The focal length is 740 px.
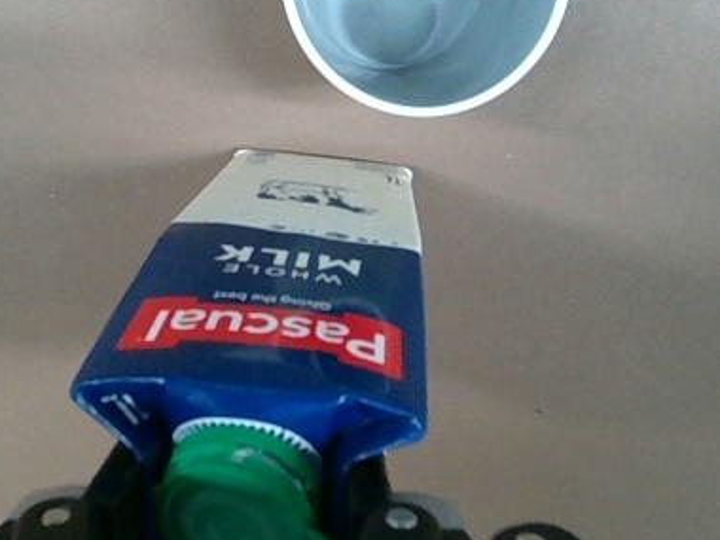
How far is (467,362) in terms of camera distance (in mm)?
353

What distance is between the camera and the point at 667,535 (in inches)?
15.54

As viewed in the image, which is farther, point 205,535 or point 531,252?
point 531,252

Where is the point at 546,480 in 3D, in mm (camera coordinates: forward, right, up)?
(379, 91, -103)

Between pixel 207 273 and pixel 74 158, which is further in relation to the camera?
pixel 74 158

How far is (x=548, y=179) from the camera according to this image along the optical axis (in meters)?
0.32

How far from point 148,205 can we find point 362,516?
22.4 centimetres

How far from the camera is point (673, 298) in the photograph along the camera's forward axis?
34.7 cm

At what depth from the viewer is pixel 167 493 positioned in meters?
0.14

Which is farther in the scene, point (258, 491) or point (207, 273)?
point (207, 273)

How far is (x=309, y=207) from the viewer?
0.757 feet

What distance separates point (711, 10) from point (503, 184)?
108 millimetres

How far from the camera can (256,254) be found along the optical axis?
18.8cm

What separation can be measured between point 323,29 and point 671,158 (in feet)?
0.53

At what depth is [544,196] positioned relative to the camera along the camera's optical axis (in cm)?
32.6

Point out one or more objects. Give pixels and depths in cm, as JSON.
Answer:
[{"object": "milk", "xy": [264, 315], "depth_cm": 15.8}]

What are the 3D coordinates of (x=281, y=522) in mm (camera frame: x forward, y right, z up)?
(132, -14, -44)

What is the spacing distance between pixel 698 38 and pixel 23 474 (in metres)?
0.37
